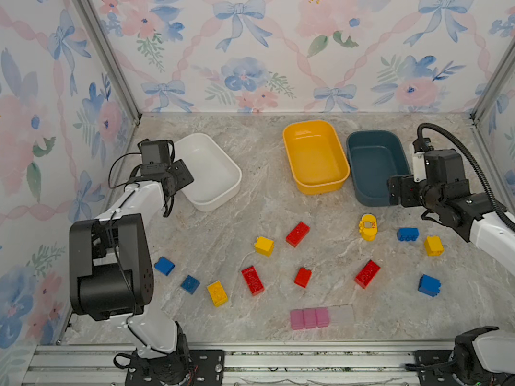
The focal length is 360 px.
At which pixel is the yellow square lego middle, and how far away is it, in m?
(263, 245), 0.909 m
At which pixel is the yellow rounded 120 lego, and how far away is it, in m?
(368, 222), 0.946 m
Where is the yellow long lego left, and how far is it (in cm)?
(216, 288), 84.8 cm
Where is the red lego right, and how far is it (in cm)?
(370, 267), 88.0 cm
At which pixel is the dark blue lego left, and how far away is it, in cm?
(190, 284), 85.8 cm
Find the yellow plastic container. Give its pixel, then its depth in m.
(318, 161), 1.092 m
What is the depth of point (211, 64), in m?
1.120
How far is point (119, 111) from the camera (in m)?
1.183
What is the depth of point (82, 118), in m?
0.966
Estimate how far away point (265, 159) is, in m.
1.111
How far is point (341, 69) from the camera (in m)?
1.136
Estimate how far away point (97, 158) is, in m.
1.046
